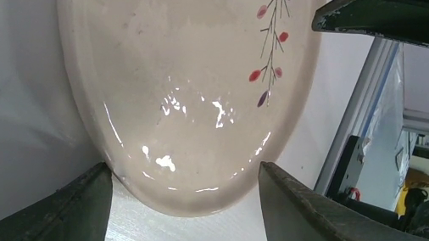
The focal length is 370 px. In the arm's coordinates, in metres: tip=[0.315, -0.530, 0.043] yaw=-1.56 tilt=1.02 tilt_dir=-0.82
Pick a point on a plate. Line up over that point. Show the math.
Plate: at (191, 64)
Going straight down, the gripper lands at: (149, 158)
Offset right in the image ≈ 0.028 m
Offset up in the image ≈ 0.039 m
Image right, in the arm's axes = (cos(yaw), sin(yaw)) = (cos(-1.56), sin(-1.56)) = (0.011, -1.000)
Image up, in the arm's axes = (-sin(yaw), cos(yaw)) = (1.000, 0.011)
Move = offset right × image right + offset up × image up = 0.028 × (0.011, -1.000) + 0.039 × (1.000, 0.011) = (0.039, -0.028) m
New position = tip + move = (0.315, -0.530) + (0.039, -0.028) = (0.354, -0.558) m
Length of the move = √(0.039² + (-0.028)²) = 0.048 m
Lined up before the move (within 0.02 m)? 0.048 ≥ 0.02, so no
